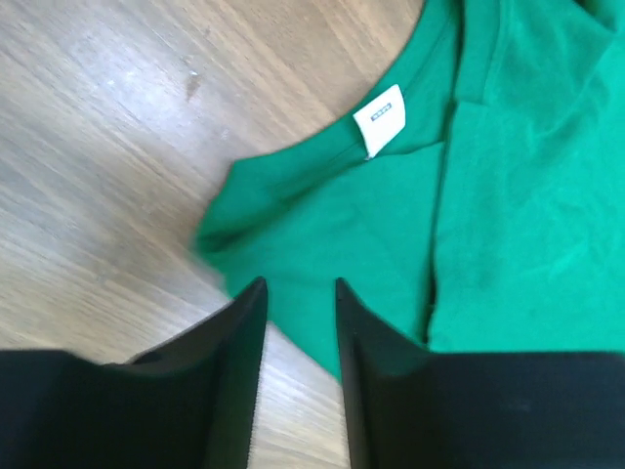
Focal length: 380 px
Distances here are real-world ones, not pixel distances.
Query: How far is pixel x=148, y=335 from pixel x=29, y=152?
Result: about 99 mm
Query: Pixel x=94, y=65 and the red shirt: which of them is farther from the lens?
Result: red shirt not found
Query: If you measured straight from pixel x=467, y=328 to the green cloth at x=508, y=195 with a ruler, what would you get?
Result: about 100 mm
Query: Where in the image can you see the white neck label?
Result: x=379, y=119
